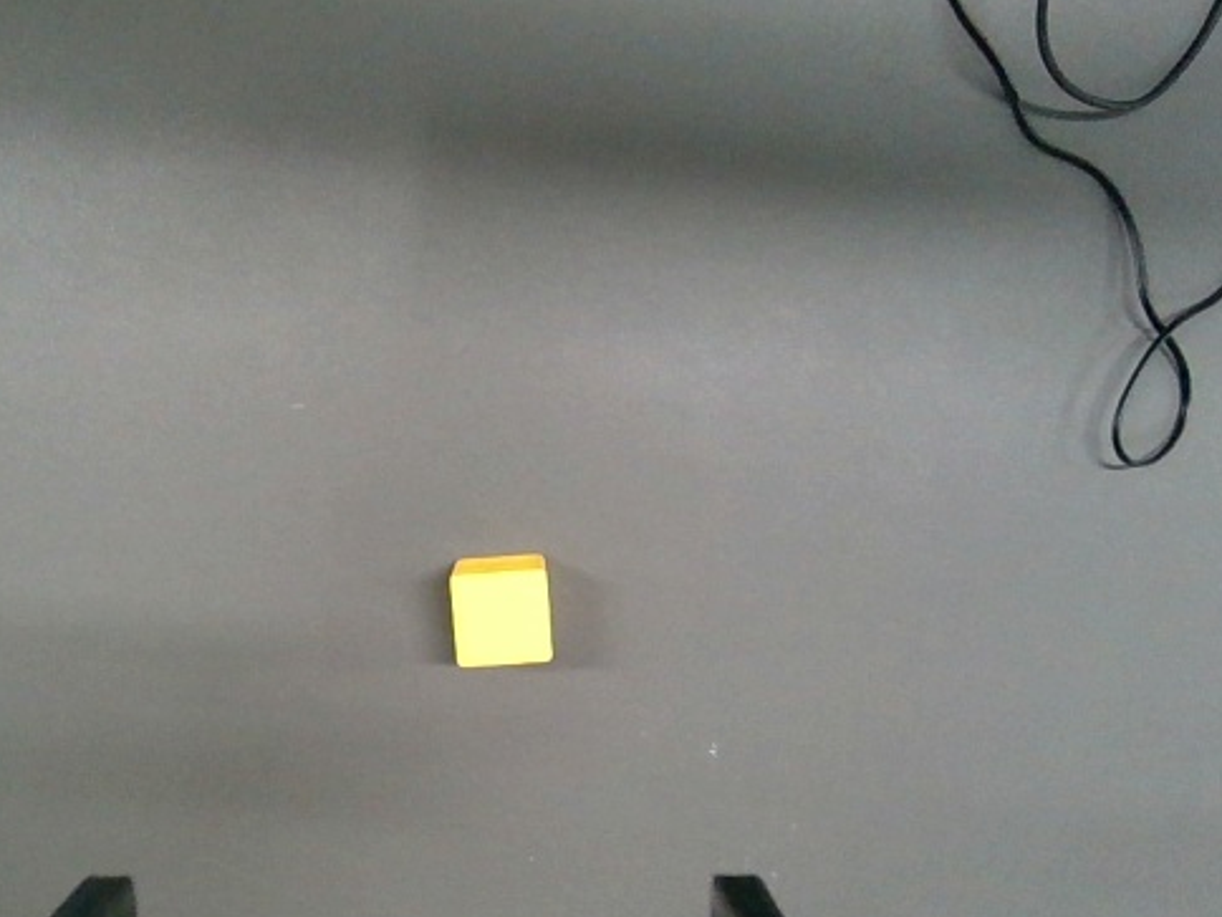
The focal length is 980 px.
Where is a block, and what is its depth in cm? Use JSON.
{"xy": [498, 592], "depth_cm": 50.1}
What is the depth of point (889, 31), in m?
0.503
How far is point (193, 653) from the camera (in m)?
0.569
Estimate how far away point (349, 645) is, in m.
0.565
